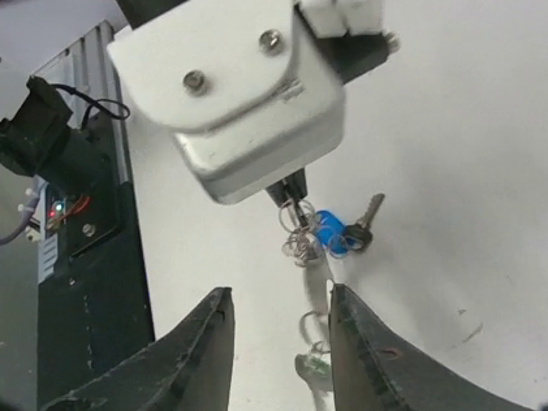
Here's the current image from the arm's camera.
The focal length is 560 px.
Please identify which of pixel (x=453, y=204) and pixel (x=229, y=243) is nearest the camera.
pixel (x=453, y=204)
Please identify which of pixel (x=233, y=135) and pixel (x=147, y=272) is nearest the camera.
pixel (x=233, y=135)
Please identify which of pixel (x=337, y=65) and pixel (x=201, y=207) is nearest the camera.
pixel (x=337, y=65)
